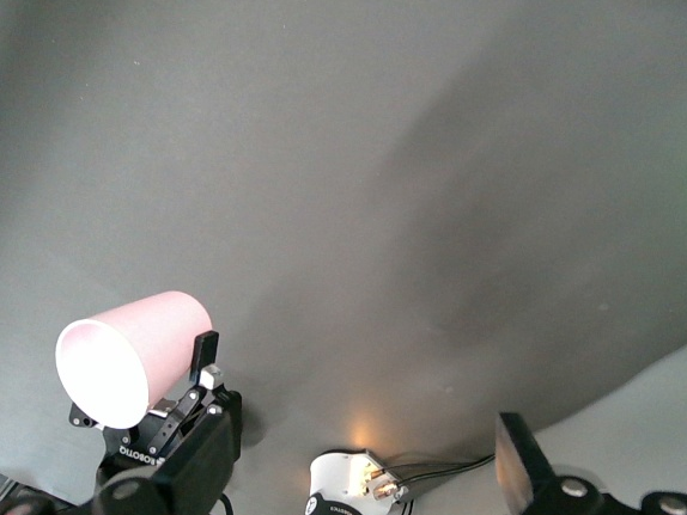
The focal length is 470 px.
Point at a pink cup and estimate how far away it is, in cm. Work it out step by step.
Pixel: (121, 357)
Edges: (97, 315), (171, 385)
Size in the image = √((171 - 97)² + (385 - 315)²) = 102 px
Actual size ≈ 6.9 cm
Depth = focal length · actual size / size in the image = 470 · 6.9 / 102 = 31.8 cm
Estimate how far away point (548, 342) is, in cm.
82.3
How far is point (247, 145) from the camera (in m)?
0.67
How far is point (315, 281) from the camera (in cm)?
78.6
